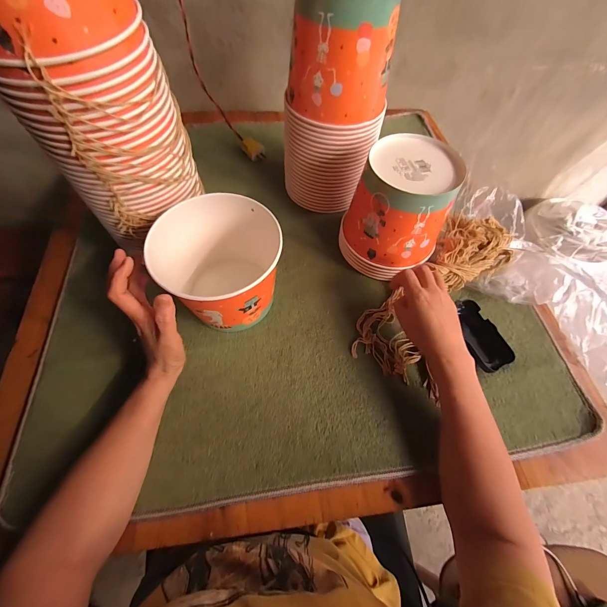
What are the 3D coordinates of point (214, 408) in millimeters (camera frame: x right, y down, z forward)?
(-121, 142, 393)

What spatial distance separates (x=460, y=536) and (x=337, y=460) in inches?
5.98

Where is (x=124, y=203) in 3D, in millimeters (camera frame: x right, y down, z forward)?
(-231, -130, 374)

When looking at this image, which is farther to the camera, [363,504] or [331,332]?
[331,332]

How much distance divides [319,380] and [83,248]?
471 millimetres

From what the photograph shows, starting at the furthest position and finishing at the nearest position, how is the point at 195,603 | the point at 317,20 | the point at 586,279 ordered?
the point at 586,279 > the point at 317,20 > the point at 195,603

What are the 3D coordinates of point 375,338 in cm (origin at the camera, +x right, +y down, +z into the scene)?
(10.9, 5.3, 43.9)

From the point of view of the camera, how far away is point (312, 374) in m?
0.42

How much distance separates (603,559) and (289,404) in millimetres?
736

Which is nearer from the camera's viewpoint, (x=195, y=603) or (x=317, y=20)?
(x=195, y=603)

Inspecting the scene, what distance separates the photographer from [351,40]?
35.4cm

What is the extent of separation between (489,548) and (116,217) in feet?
1.89

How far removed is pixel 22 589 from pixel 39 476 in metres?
0.13

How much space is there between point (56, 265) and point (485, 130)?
1132mm

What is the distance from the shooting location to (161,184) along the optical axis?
0.38 meters

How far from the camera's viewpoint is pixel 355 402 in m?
0.40

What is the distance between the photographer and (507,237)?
49.7 cm

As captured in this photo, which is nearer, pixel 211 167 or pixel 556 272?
pixel 556 272

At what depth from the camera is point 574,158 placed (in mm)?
1001

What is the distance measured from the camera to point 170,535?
1.111 ft

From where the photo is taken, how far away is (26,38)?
0.23m

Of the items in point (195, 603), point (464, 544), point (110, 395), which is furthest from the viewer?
point (110, 395)

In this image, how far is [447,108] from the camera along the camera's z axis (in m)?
0.80
